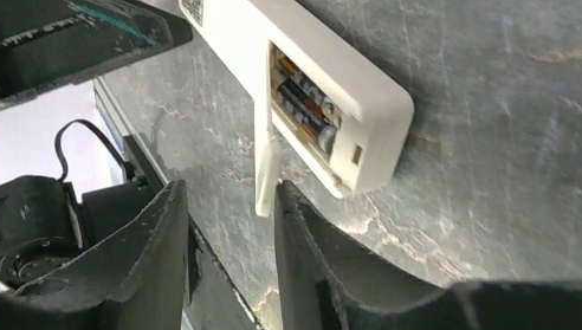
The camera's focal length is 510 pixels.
**Question:** How far away does pixel (325, 324) sit from the point where this was shot?
1: 0.112 m 2: 0.070 m
**Answer:** 2

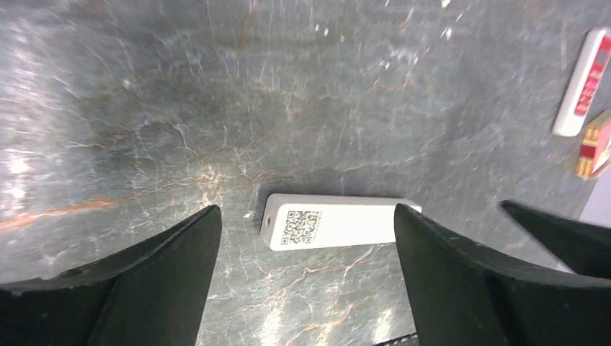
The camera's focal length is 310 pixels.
**Question:** How far away does pixel (207, 303) sit from the point where this was shot?
1: 0.220 m 2: 0.464 m
**Answer:** 1

